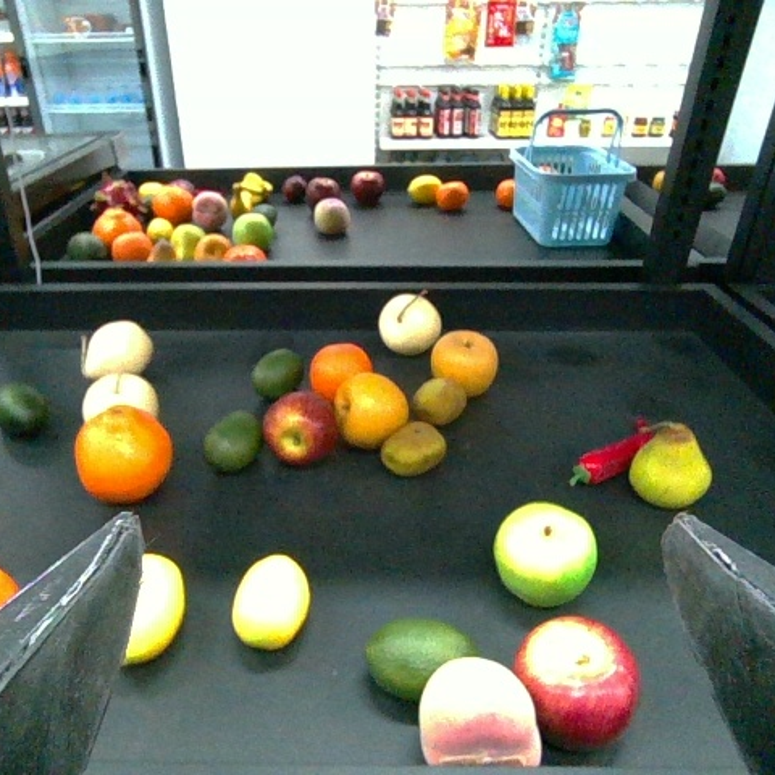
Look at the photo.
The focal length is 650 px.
So that the arms' paths don't cross, which object should the left-hand arm in the image handle, the red apple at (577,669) or the lemon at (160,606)?
the lemon
Would it be wrong to deny that the red apple is to the left of the lemon, from the camera's perspective?
no
